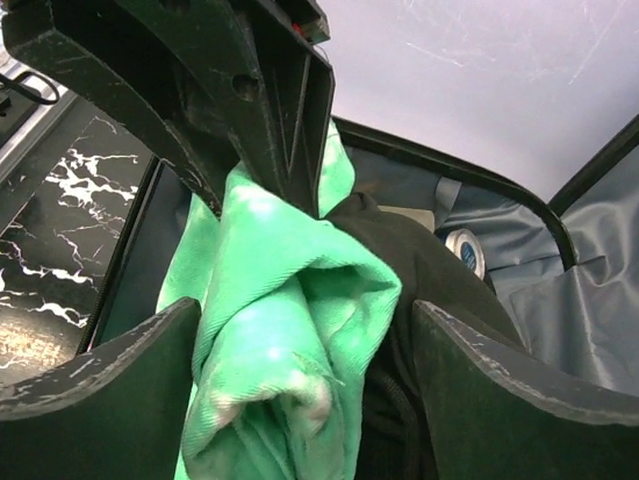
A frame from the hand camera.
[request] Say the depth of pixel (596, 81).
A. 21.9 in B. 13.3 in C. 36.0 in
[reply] A
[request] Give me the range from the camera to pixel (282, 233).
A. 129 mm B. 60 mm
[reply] A
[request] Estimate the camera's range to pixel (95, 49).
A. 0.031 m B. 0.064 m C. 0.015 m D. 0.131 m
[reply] D
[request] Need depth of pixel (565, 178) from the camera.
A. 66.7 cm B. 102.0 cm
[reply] A
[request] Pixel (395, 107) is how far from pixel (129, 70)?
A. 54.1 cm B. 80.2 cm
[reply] A
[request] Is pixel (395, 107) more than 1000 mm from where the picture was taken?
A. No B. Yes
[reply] A
